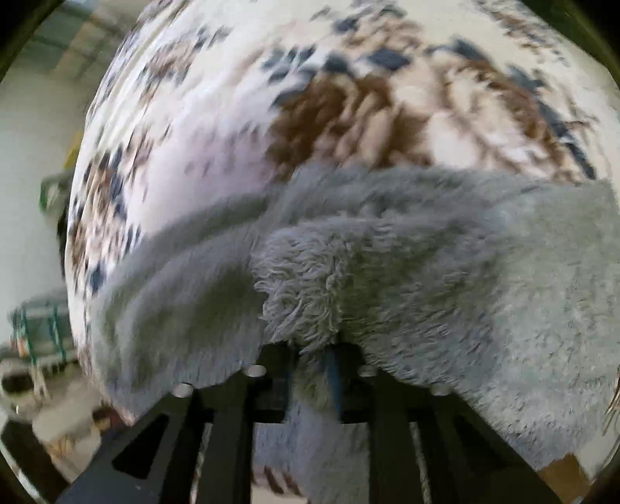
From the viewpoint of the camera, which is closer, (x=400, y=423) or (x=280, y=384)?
(x=400, y=423)

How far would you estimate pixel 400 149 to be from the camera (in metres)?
0.067

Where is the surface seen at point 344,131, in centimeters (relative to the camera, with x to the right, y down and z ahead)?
(1.4, -4.6, 7.2)

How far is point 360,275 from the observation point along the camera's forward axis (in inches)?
2.92

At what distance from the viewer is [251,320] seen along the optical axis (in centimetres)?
8.9

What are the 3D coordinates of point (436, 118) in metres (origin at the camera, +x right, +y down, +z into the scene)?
(0.046, -0.051, 0.062)

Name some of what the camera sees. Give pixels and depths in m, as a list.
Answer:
- pants (387,271): 0.072 m
- blanket (348,97): 0.070 m

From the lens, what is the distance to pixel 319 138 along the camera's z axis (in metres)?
0.075

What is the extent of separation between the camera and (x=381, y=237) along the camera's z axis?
0.070 m

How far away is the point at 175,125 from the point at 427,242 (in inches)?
4.77

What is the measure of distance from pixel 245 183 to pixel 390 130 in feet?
0.180

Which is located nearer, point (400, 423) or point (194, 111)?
point (400, 423)

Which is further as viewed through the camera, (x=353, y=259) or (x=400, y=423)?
(x=353, y=259)

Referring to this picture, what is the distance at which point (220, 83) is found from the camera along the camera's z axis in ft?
0.275

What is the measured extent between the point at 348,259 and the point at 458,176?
0.047 m

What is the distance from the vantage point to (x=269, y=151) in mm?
80

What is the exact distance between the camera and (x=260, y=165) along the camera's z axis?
0.267 feet
